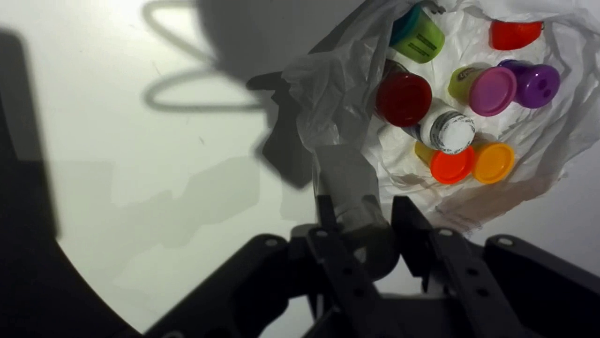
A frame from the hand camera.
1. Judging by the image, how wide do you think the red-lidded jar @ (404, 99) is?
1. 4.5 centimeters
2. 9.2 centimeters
1.
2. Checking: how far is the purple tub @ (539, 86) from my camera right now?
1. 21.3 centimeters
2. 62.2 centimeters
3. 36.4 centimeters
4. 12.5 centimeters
3.
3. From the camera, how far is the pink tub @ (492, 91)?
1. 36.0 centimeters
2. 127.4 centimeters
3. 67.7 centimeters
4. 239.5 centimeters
1.
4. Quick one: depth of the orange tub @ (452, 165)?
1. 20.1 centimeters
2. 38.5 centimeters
2.
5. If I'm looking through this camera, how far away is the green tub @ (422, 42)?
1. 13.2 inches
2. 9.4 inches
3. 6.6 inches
1.
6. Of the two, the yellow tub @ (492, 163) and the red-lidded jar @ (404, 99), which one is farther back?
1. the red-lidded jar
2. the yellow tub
2.
